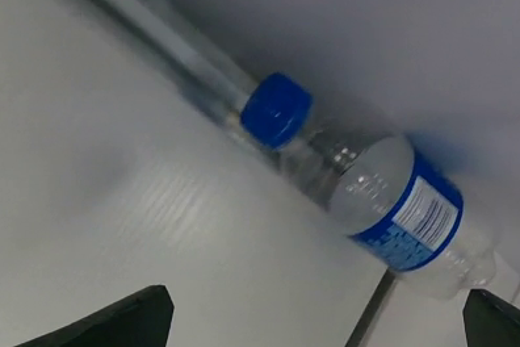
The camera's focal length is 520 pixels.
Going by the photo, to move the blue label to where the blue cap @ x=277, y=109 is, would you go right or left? Left.
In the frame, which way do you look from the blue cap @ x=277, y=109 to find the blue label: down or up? Down.
